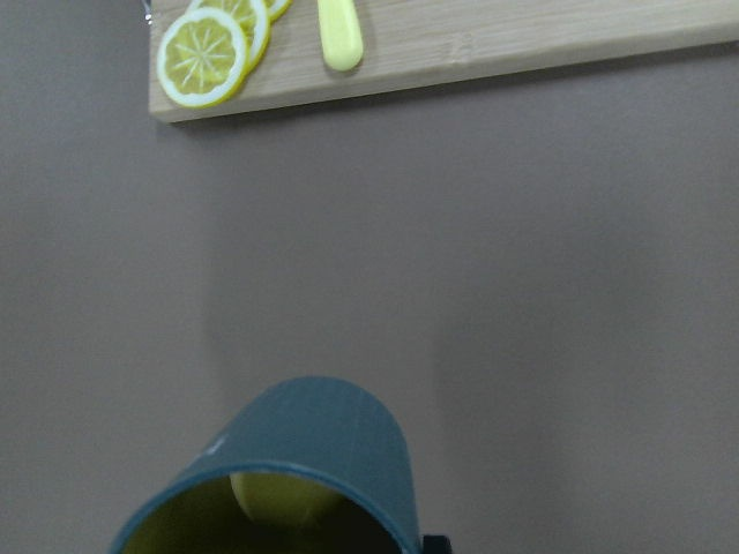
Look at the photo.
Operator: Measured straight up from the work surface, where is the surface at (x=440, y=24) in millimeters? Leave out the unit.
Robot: 17
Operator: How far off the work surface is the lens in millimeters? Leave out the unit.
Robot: 279
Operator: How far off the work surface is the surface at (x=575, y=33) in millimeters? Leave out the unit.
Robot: 16
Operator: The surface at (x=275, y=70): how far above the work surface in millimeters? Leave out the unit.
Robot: 17
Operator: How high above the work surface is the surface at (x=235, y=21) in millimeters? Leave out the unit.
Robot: 28
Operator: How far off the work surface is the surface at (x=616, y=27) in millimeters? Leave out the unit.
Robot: 16
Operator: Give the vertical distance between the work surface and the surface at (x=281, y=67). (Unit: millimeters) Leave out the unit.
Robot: 17
